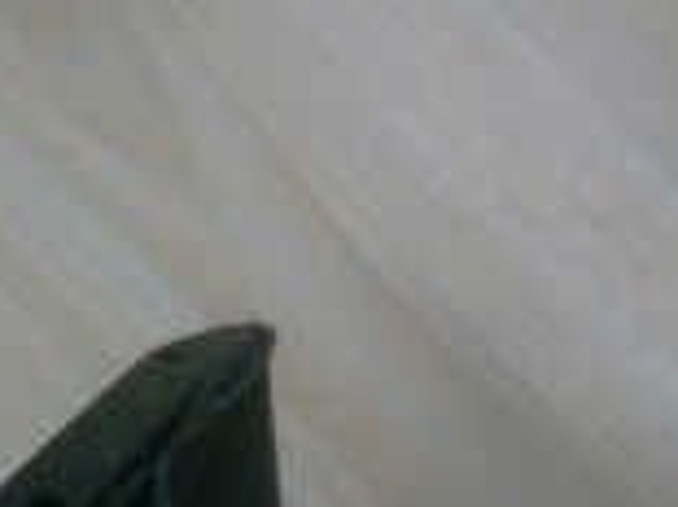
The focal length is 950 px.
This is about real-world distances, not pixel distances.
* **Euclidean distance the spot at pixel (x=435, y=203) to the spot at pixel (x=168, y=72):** 45 millimetres
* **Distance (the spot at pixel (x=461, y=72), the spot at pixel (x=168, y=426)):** 81 millimetres
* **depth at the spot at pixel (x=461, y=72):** 141 millimetres
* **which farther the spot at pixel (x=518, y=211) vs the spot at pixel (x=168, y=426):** the spot at pixel (x=518, y=211)
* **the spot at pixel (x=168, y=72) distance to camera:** 149 millimetres
